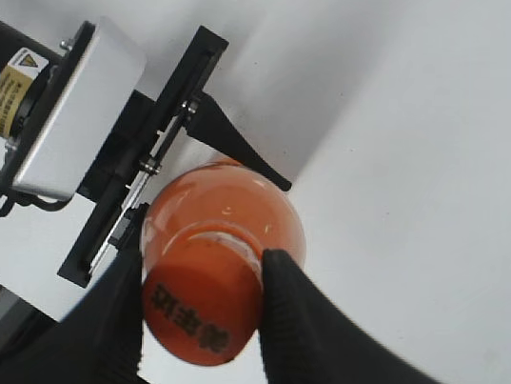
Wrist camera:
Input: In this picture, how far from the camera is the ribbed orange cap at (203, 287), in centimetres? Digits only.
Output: 10.3
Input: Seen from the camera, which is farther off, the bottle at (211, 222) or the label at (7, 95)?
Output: label
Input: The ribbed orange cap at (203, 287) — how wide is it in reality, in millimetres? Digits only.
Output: 27
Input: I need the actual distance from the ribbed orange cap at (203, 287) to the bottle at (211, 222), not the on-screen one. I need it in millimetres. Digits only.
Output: 29
